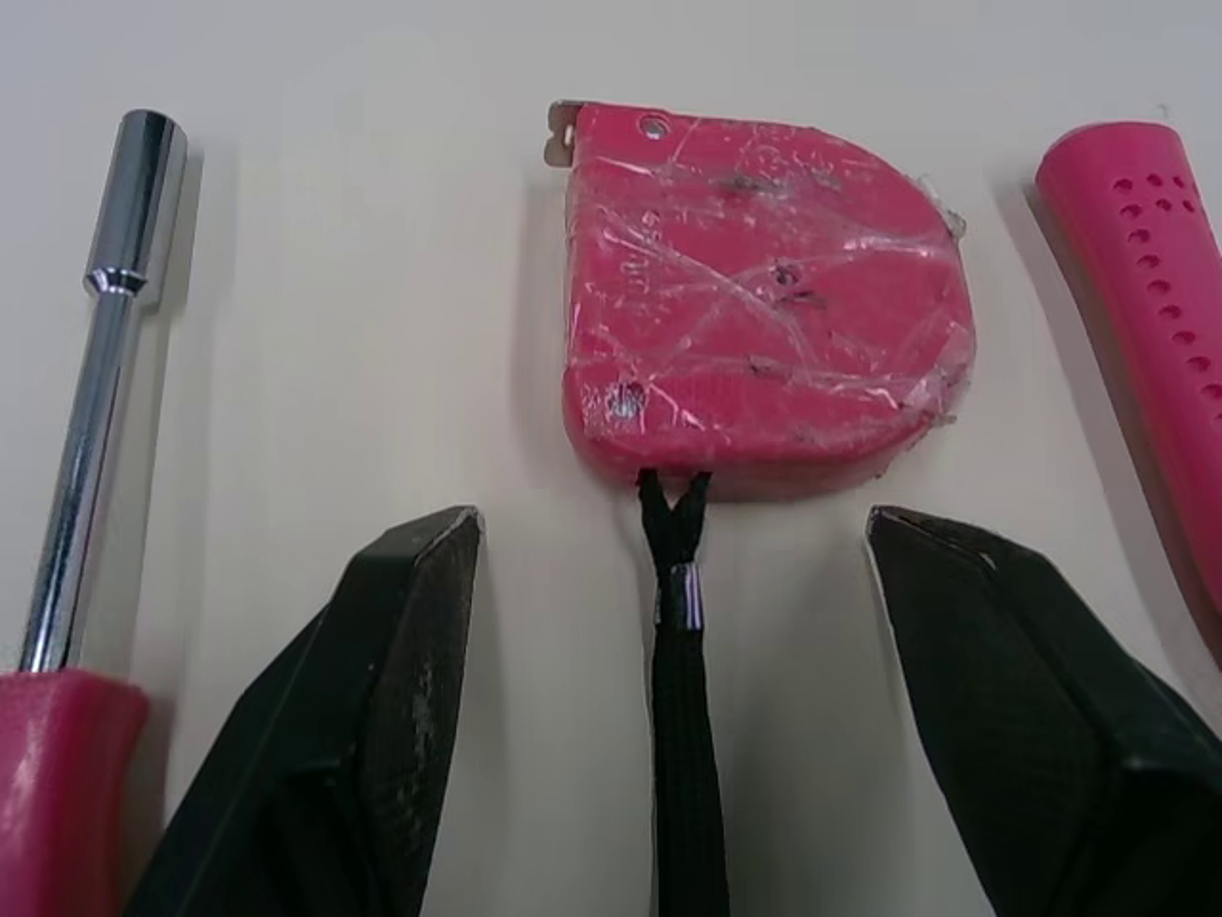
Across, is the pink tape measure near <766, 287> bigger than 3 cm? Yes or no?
yes
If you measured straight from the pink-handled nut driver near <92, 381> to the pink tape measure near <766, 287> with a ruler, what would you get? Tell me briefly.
Straight-line distance, the pink-handled nut driver near <92, 381> to the pink tape measure near <766, 287>: 9.4 cm.
